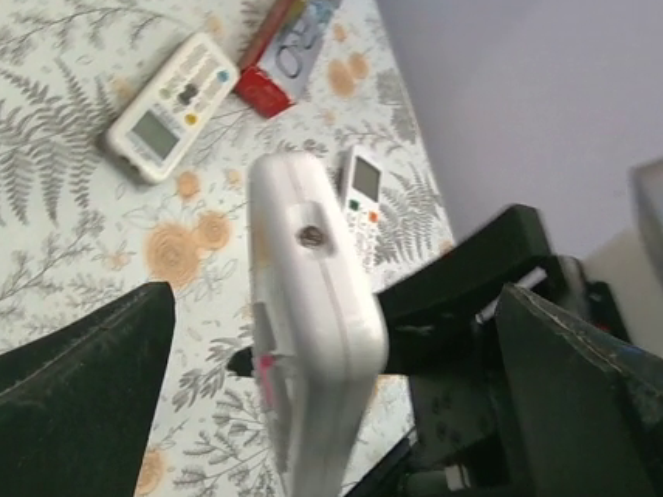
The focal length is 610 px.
Prompt: How distant is the longer white remote @ (x=172, y=129) from the gripper fingertips (inches)?
Response: approx. 12.1 inches

Prompt: How far from the tips of my gripper is the red box @ (x=298, y=33) (inches)?
Response: approx. 16.0 inches

Prompt: I want to know the distance between the gripper fingertips and the small rounded remote @ (x=361, y=185). (in inches)
Response: approx. 16.9 inches

